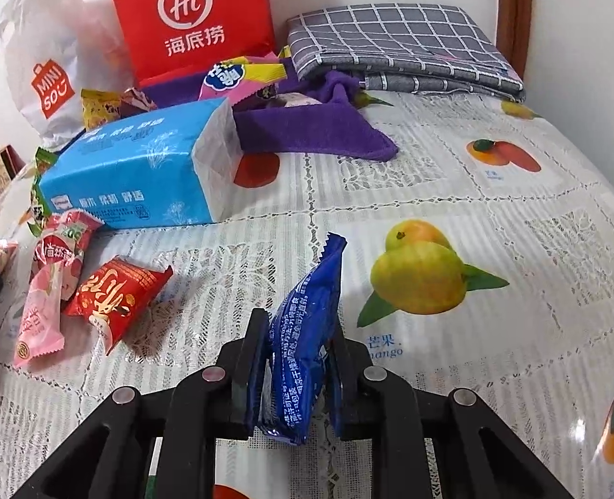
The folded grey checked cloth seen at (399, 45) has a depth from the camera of 325 millimetres.
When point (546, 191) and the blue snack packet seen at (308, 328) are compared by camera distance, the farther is point (546, 191).
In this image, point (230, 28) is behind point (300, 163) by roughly 100 millimetres.
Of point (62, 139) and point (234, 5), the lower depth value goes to point (234, 5).
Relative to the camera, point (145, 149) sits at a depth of 150 millimetres.
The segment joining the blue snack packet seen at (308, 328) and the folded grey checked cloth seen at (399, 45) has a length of 408 millimetres.
